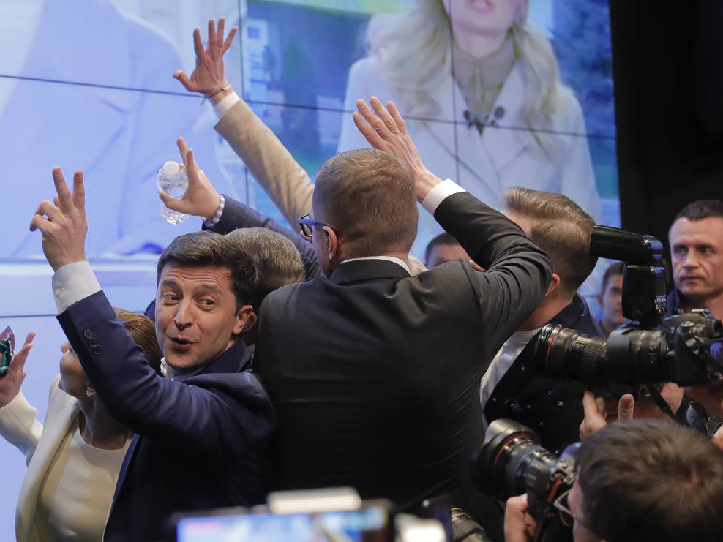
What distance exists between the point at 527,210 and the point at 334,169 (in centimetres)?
66

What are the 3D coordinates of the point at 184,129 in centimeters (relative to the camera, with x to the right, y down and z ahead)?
(-84, -67, 380)

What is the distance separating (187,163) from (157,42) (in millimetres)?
1966

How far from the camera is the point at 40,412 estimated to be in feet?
11.1

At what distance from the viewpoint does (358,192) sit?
4.92 ft

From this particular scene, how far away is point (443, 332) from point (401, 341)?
0.08m

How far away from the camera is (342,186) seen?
150cm

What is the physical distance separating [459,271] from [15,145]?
251cm

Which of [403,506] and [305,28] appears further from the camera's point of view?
[305,28]

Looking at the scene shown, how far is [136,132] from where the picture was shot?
3.66 meters

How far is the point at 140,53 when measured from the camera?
3678 millimetres

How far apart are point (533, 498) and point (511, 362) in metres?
0.69

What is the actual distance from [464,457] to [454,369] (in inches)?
7.8

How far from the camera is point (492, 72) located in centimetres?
472

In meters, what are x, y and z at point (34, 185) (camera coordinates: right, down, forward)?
(-1.37, -0.36, 3.38)

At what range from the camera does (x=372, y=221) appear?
4.95 ft

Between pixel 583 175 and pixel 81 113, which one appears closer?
pixel 81 113

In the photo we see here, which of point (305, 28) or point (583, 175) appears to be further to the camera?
point (583, 175)

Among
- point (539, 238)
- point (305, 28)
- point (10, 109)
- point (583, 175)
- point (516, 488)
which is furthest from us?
point (583, 175)

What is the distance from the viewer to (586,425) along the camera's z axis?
151cm

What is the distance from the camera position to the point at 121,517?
1.48m

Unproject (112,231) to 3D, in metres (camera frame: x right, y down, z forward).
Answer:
(-1.10, -0.17, 3.55)

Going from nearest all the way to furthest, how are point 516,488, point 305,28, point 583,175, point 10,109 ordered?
point 516,488 → point 10,109 → point 305,28 → point 583,175
